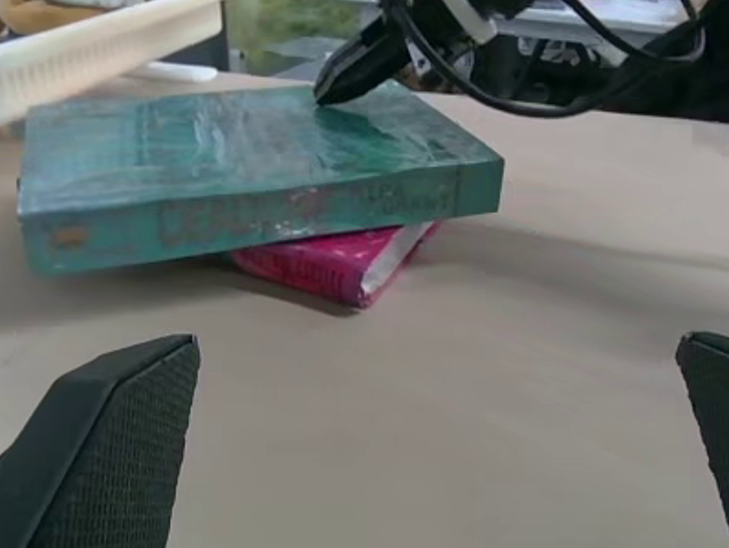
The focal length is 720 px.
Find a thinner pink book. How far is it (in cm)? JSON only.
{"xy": [330, 259], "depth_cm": 34.7}
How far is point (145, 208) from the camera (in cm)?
32.4
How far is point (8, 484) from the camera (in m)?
0.063
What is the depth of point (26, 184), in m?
0.334
